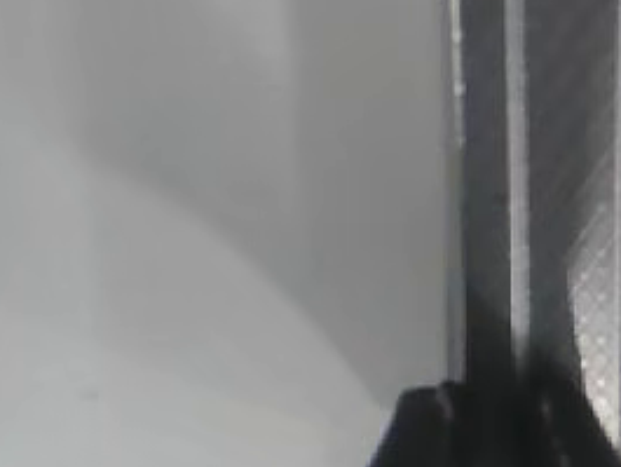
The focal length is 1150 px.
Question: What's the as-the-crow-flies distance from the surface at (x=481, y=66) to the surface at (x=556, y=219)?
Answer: Around 1.7 centimetres

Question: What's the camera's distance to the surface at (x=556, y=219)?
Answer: Around 11.5 centimetres

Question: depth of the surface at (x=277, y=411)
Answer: Around 13.3 centimetres

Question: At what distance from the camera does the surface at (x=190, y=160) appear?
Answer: Around 12.3 centimetres

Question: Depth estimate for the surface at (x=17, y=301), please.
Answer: Around 13.0 centimetres

